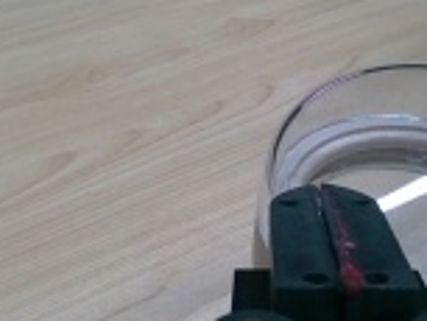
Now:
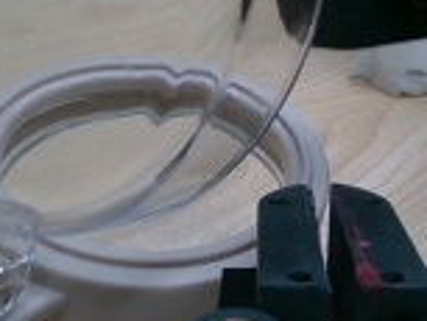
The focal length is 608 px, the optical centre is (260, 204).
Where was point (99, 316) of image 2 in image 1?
out of view
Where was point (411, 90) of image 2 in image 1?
out of view
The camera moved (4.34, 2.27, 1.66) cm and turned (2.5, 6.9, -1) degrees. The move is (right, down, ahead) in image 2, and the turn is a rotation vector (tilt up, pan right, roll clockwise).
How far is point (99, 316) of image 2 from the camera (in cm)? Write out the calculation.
Match in image 1: out of view, so can't triangulate
Depth by eye ≈ 9.4 cm
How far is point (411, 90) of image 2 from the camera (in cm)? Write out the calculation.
Match in image 1: out of view, so can't triangulate
Depth by eye ≈ 35.2 cm
